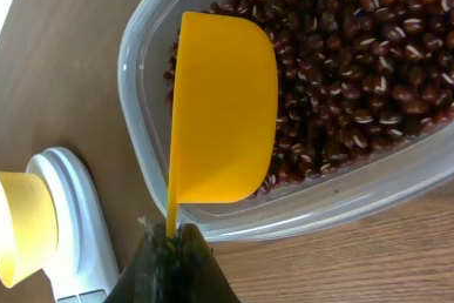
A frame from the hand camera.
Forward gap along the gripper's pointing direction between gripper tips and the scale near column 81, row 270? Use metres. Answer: 0.205 m
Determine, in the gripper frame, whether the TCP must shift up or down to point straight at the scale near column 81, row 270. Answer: down
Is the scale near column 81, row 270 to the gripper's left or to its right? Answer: left
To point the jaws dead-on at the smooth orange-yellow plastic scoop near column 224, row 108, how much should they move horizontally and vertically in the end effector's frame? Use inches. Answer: right: 0.5 in, up: 1.1 in
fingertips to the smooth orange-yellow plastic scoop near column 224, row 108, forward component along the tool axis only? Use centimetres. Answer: 1.9 cm
